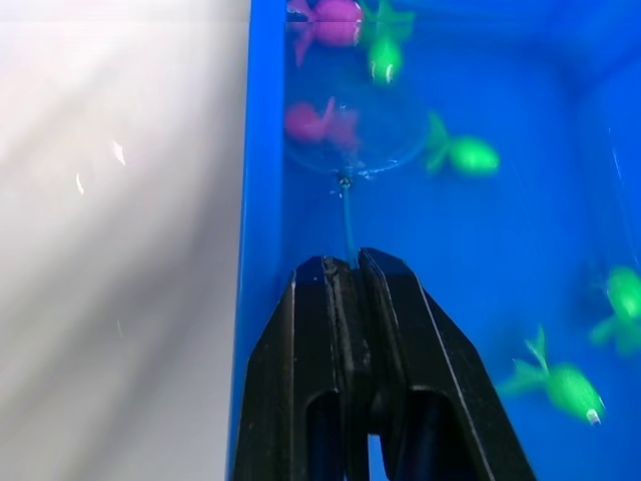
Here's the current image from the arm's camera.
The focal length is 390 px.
Question: Along the viewing direction, how far away is the point at (79, 253), in inches?
Answer: 6.7

Question: Do you think the point at (251, 205) or the green fish located at (386, 52) is closer to the camera?
Answer: point at (251, 205)

Question: What is the distance between the camera and the point at (116, 281), in inches?
Answer: 6.6

